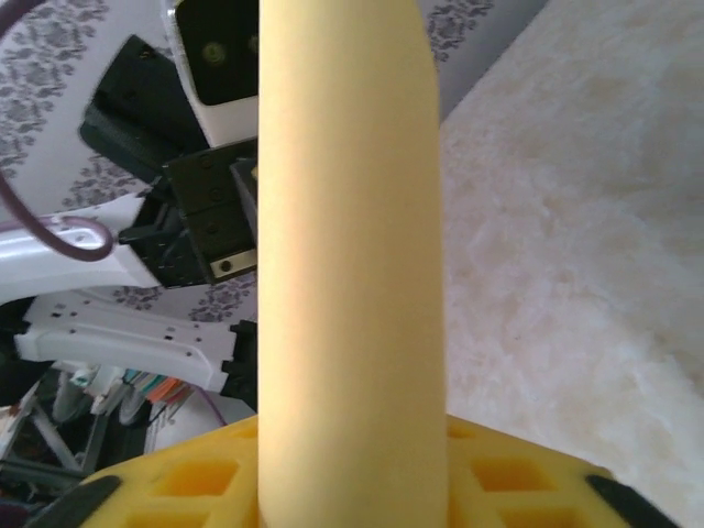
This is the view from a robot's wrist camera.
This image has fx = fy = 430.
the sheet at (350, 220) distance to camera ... 6 centimeters
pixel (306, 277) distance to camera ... 6 centimeters
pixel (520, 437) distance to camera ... 35 centimeters
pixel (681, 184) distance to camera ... 35 centimeters
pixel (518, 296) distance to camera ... 41 centimeters
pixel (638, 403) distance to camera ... 30 centimeters
